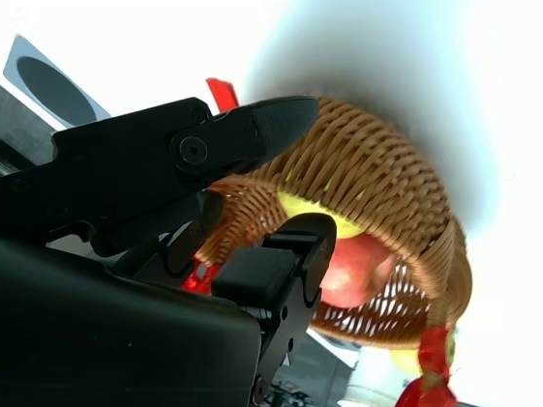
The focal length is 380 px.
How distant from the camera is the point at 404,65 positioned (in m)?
0.183

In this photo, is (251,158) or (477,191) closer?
(251,158)

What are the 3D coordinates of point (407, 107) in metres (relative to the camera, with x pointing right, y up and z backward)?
(0.070, 0.049, -0.199)

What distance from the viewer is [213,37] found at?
0.213 meters

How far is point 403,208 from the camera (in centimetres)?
14.8

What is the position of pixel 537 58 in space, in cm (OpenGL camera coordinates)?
(10.9, 5.9, -15.8)

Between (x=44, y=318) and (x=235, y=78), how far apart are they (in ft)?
0.648

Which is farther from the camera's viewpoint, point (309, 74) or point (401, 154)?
point (309, 74)

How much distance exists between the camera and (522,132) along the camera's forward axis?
18.8 centimetres

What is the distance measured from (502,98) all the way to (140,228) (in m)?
0.174

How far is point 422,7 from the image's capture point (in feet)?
0.515

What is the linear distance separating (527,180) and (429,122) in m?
0.064

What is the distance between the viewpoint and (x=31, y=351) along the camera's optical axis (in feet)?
0.173

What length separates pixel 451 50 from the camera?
169mm

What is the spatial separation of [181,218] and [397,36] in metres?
0.140

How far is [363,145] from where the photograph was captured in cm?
14.5

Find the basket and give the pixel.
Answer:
[383, 189]

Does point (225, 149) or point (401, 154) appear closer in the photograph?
point (225, 149)
